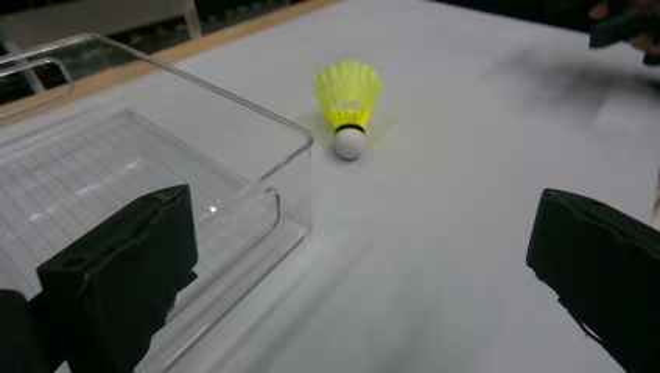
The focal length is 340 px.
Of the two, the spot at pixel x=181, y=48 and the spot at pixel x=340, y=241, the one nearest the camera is the spot at pixel x=340, y=241.
